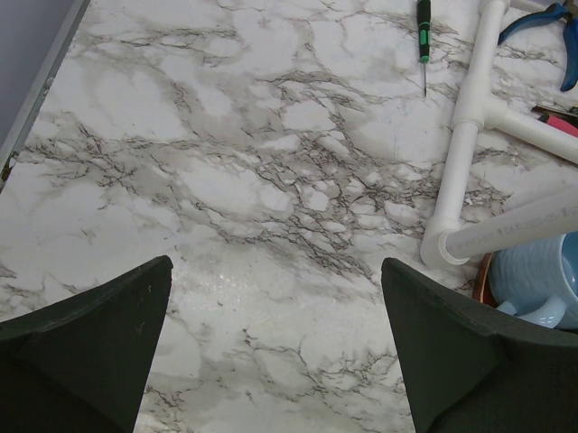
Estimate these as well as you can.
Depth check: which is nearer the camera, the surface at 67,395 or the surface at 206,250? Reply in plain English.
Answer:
Between the surface at 67,395 and the surface at 206,250, the one more in the foreground is the surface at 67,395.
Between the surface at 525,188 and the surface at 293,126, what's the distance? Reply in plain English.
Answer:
The 3D distance between the surface at 525,188 and the surface at 293,126 comes to 279 millimeters.
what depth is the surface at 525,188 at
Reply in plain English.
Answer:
The camera is separated from the surface at 525,188 by 408 millimeters.
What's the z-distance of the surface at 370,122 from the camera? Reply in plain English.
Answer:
The depth of the surface at 370,122 is 402 millimeters.
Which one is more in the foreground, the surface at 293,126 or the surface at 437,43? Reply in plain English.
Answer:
Weighing the surface at 293,126 against the surface at 437,43 for camera distance, the nearer is the surface at 293,126.
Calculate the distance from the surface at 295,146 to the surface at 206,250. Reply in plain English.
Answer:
The Euclidean distance from the surface at 295,146 to the surface at 206,250 measures 144 millimeters.
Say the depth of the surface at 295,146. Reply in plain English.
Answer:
The surface at 295,146 is at a depth of 381 millimeters.
